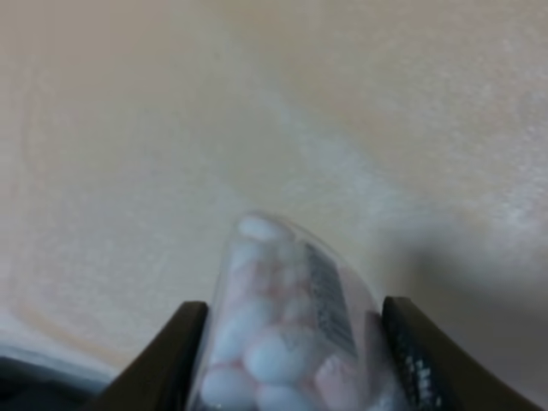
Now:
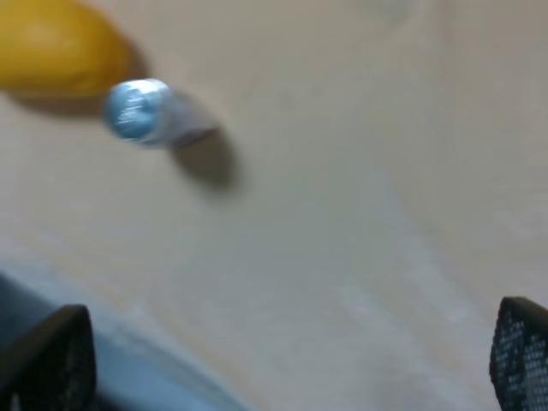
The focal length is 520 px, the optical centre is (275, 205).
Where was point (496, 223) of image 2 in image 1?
[432, 90]
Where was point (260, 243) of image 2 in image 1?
[118, 202]
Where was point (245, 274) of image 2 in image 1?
[113, 247]
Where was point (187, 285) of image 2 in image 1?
[45, 279]
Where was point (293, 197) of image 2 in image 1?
[139, 126]
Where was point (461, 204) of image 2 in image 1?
[377, 74]
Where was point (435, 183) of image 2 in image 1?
[331, 53]
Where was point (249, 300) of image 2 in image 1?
[130, 278]
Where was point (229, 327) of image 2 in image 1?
[117, 318]
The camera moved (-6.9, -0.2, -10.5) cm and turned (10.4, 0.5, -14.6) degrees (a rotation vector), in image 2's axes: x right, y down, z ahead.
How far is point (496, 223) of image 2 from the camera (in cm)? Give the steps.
In image 1: (432, 90)
Lens distortion: small
With the camera's turn undone = (432, 90) rotated by (-10.4, -0.5, 14.6) degrees = (436, 227)
Disparity in x = 436 − 496 = -60 px
Pixels from centre = 436 − 275 = 161 px
Depth = (focal length × move right − pixels from centre × move ahead) ÷ disparity = (520 × (-6.9) − 161 × (-10.5)) ÷ (-60) = (-3588 − (-1690.5)) ÷ (-60) = -1897.5 ÷ (-60) = 31.6 cm
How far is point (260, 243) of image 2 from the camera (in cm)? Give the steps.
In image 1: (118, 202)
Lens distortion: small
With the camera's turn undone = (118, 202) rotated by (-10.4, -0.5, 14.6) degrees = (106, 256)
Disparity in x = 106 − 260 = -154 px
Pixels from centre = 106 − 275 = -169 px
Depth = (focal length × move right − pixels from centre × move ahead) ÷ disparity = (520 × (-6.9) − (-169) × (-10.5)) ÷ (-154) = (-3588 − 1774.5) ÷ (-154) = -5362.5 ÷ (-154) = 34.8 cm
